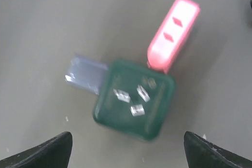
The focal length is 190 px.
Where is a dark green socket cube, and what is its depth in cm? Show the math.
Pixel: (132, 107)
Opposite edges: (101, 87), (167, 111)
Size in pixels = √((167 - 101)² + (111 - 87)²) = 70 px
True size ≈ 5.5 cm
Depth = focal length · true size / size in pixels = 190 · 5.5 / 70 = 14.9 cm
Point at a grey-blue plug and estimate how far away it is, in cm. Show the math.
Pixel: (84, 73)
Opposite edges: (69, 67), (102, 80)
Size in pixels = √((102 - 69)² + (80 - 67)²) = 35 px
True size ≈ 3.1 cm
Depth = focal length · true size / size in pixels = 190 · 3.1 / 35 = 16.8 cm
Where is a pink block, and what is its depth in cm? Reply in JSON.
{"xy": [173, 32], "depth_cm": 13.5}
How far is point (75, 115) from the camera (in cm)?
22.0
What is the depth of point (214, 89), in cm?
19.5
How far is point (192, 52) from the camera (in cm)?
19.6
